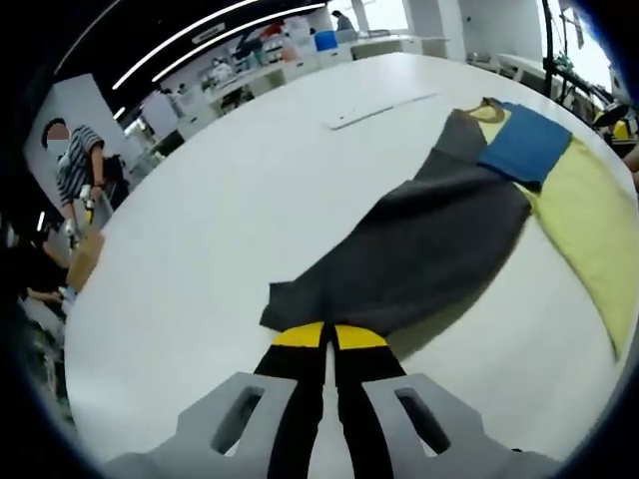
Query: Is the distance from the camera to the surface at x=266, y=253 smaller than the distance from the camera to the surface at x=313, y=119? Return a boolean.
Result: true
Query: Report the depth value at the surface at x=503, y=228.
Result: 13.7 cm
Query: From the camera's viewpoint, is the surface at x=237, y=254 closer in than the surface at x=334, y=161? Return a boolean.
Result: true
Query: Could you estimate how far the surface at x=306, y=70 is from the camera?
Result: 162.0 cm
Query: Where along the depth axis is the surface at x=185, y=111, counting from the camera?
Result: 147.5 cm
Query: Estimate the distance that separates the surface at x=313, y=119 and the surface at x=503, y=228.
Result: 35.8 cm
